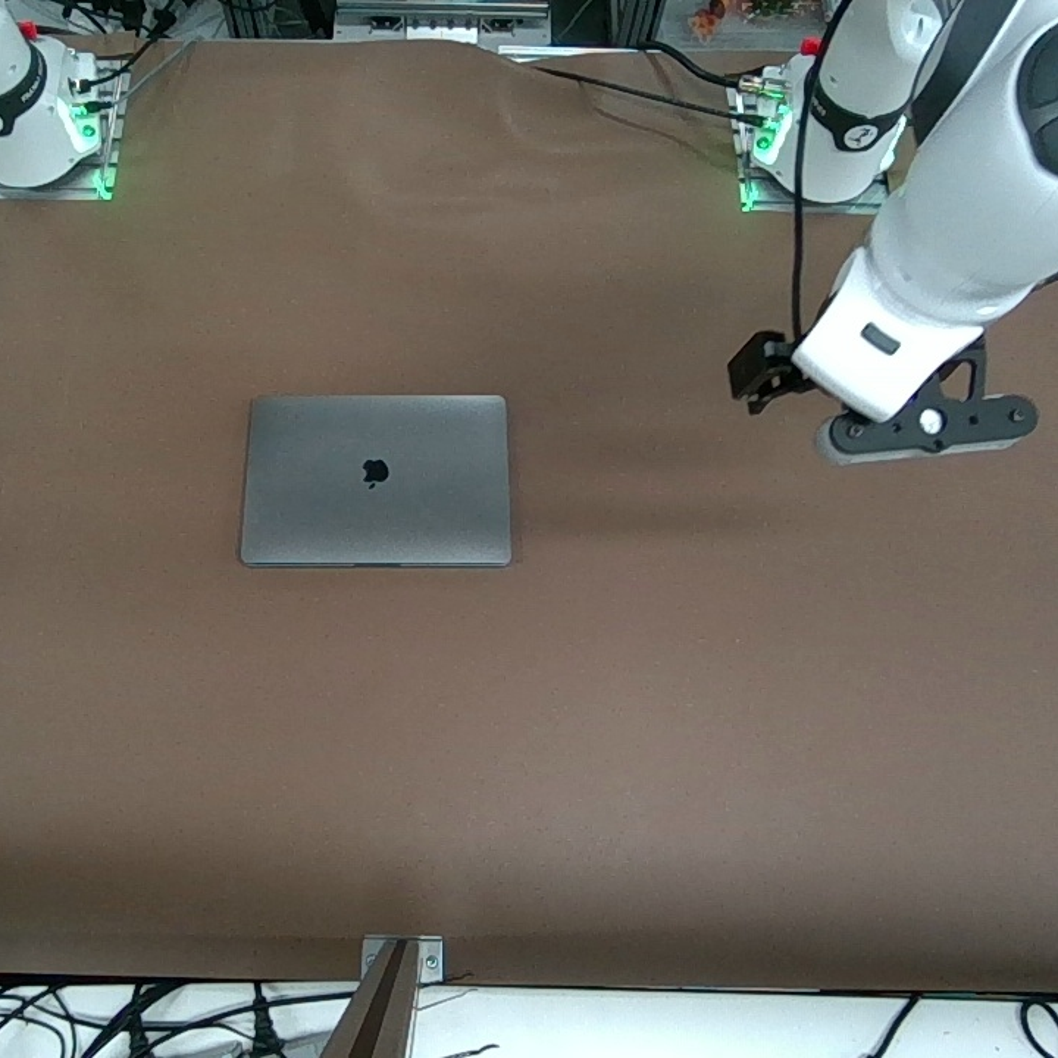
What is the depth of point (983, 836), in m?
1.002
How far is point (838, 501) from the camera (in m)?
1.116
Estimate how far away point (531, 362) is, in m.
1.174
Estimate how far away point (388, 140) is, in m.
1.264
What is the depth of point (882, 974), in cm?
95.9
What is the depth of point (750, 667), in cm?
105.3
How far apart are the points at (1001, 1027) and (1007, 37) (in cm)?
93.7
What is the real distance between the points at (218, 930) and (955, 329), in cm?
84.4
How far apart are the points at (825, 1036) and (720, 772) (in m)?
0.266
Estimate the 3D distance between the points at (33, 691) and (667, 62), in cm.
115.4
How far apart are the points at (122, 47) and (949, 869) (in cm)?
143.1
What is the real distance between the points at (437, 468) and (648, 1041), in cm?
63.3
